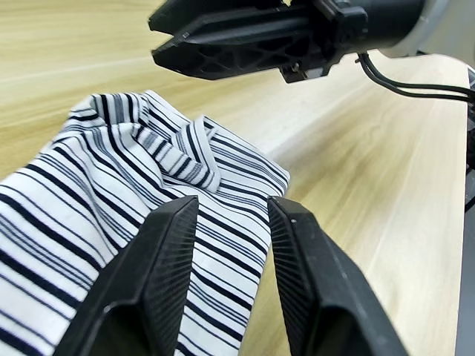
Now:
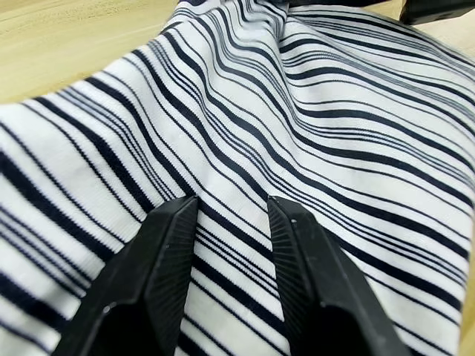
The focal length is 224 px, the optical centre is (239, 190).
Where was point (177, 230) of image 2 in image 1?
on the gripper
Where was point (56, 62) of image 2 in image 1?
out of view
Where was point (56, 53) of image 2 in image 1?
out of view
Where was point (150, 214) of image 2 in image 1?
on the gripper
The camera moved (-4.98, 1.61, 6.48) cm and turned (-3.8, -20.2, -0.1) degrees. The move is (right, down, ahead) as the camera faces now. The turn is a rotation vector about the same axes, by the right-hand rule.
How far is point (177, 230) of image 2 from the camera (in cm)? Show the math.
Same point in image 1: it moves with the camera, so can't triangulate
Depth ≈ 6.9 cm
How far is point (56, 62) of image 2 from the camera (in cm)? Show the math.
Same point in image 1: out of view, so can't triangulate
Depth ≈ 13.2 cm
